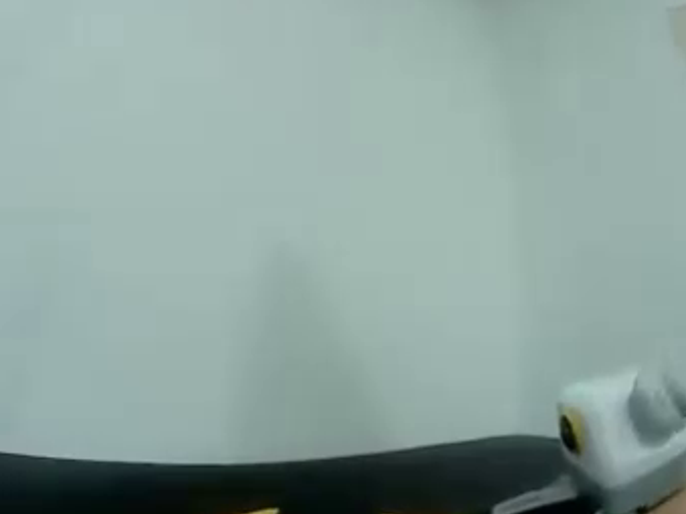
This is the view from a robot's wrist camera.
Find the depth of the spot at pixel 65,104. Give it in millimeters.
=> 476 millimeters
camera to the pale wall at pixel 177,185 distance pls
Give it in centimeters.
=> 55.1 centimeters
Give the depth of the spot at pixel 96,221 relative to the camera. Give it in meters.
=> 0.483 meters
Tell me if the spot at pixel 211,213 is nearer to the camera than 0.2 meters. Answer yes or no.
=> No
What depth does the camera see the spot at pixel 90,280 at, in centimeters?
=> 46.7 centimeters
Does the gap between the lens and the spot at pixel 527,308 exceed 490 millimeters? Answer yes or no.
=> Yes
